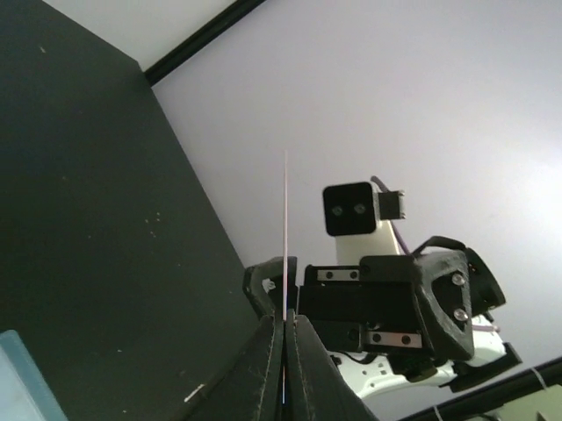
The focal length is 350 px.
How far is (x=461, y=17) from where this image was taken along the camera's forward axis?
716mm

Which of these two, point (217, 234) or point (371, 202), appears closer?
point (371, 202)

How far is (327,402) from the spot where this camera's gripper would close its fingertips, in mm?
42

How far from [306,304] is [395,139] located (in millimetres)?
583

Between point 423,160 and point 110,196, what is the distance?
0.604 m

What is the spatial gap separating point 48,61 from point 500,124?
821mm

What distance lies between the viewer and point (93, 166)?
0.491 m

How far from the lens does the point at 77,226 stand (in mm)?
409

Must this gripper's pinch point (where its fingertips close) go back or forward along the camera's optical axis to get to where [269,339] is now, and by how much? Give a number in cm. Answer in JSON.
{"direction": "back", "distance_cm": 2.0}

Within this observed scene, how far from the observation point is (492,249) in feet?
2.286

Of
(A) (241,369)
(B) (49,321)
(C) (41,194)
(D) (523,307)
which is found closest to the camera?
(A) (241,369)

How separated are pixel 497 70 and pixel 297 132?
43.1cm

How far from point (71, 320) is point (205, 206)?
435mm

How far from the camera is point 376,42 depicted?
0.760 meters

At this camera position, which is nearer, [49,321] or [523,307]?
[49,321]

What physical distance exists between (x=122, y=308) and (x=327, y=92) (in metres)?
0.618

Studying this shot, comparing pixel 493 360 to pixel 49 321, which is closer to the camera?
pixel 49 321

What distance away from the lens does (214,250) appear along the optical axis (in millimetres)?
687

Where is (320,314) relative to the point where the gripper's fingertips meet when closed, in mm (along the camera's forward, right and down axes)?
(160, 28, 42)

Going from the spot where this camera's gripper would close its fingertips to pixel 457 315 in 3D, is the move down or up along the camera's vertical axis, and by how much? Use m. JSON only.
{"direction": "down", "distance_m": 0.027}

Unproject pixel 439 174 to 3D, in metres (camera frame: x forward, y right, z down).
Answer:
(0.723, 0.331, -0.083)

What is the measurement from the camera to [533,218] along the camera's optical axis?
678mm

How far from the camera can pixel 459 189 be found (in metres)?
0.713

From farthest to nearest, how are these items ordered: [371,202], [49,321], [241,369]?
[49,321], [371,202], [241,369]

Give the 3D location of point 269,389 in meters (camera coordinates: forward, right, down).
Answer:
(0.060, -0.002, 0.031)

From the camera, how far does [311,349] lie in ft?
0.233

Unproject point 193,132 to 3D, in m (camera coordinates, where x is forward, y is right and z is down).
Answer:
(0.878, -0.224, -0.205)
